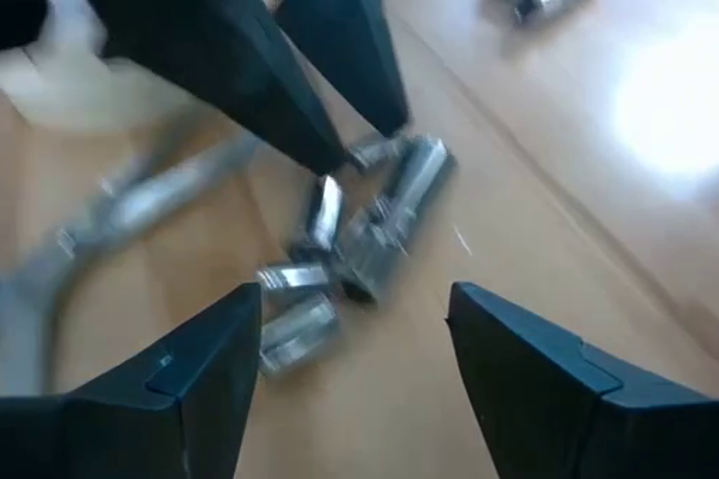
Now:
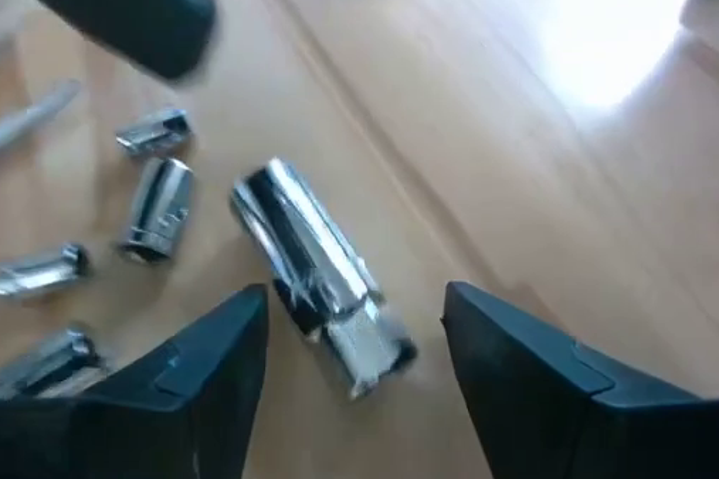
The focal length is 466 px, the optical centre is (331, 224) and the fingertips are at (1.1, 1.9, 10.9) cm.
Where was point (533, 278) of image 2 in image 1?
[705, 296]
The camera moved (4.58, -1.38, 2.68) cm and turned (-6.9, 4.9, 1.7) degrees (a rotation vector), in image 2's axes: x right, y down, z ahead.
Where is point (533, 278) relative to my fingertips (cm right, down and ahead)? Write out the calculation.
Same point in image 1: (705, 296)
Lens distortion: small
Without the rotation = (705, 296) rotated by (6.9, -4.9, -1.7) degrees = (641, 227)
Disparity in x = 641 − 533 = 108 px
Pixels from centre = 641 − 331 = 310 px
Depth = (focal length × move right − pixels from centre × move ahead) ÷ disparity = (466 × 4.58 − 310 × 2.68) ÷ 108 = (2134.28 − 830.8) ÷ 108 = 1303.48 ÷ 108 = 12.1 cm
Right of the camera = (x − centre x) × depth ÷ focal length = (533 − 331) × 12.1 ÷ 466 = 5.2 cm
Down from the camera = (y − centre y) × depth ÷ focal length = (278 − 224) × 12.1 ÷ 466 = 1.4 cm
Offset = (right, down, depth) − fingertips = (5.2, 1.4, 12.1) − (1.1, 1.9, 10.9) = (4.1, -0.5, 1.2) cm
Between the fingers? maybe
